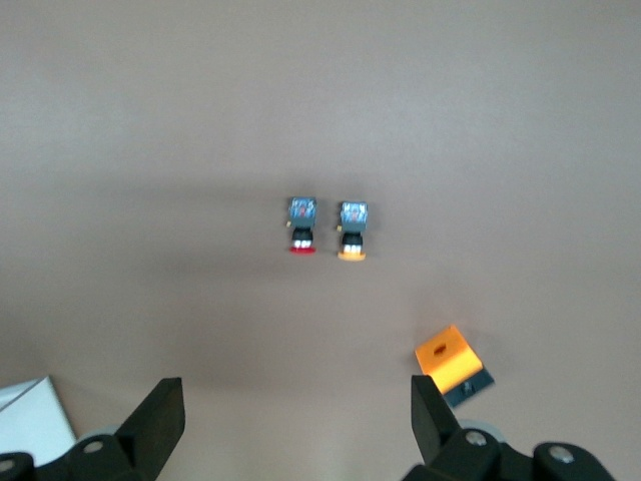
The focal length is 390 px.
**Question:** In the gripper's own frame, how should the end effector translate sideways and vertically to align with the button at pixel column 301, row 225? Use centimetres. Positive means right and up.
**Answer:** (-1, 4)

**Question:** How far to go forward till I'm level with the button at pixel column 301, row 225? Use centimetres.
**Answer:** 37

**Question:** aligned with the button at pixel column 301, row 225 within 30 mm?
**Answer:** no

